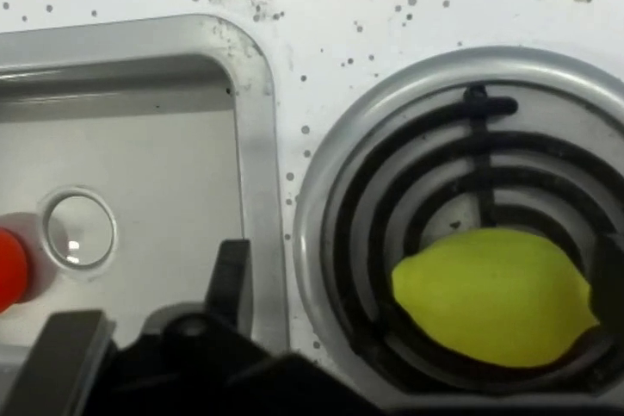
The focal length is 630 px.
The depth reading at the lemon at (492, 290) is 6.8 in.
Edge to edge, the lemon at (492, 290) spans 1.7 in.
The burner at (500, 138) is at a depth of 7.7 in.
